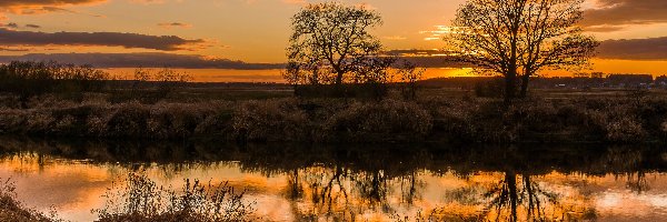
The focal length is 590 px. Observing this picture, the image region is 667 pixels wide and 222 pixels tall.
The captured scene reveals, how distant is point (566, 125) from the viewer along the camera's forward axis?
51.0 metres

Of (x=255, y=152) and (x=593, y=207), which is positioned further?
(x=255, y=152)

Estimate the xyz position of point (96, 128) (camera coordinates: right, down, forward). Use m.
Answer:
(-21.16, 1.54, 53.00)

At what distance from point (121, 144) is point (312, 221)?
31.2m

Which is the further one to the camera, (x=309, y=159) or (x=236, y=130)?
(x=236, y=130)

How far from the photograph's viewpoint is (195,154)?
4147cm

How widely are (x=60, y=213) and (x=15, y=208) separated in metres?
1.92

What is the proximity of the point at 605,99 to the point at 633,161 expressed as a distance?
724 inches

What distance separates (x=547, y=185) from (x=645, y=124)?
27014mm

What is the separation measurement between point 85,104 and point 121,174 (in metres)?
27.6

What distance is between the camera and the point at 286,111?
53562mm

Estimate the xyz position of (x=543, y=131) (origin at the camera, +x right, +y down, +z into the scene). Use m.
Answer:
(17.71, 1.74, 50.25)

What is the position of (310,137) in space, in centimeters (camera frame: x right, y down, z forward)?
(-190, 217, 4944)

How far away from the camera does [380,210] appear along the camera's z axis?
931 inches

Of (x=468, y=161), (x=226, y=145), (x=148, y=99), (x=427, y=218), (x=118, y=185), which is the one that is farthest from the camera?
(x=148, y=99)

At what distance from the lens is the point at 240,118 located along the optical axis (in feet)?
167

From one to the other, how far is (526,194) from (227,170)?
16362 mm

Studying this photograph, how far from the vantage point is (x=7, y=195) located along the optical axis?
21.7m

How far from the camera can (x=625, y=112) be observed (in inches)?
2040

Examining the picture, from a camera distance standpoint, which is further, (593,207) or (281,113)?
(281,113)

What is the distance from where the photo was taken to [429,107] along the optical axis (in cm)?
5362

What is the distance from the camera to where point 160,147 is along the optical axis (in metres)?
46.2

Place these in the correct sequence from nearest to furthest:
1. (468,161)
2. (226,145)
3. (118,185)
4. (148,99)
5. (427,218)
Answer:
(427,218)
(118,185)
(468,161)
(226,145)
(148,99)
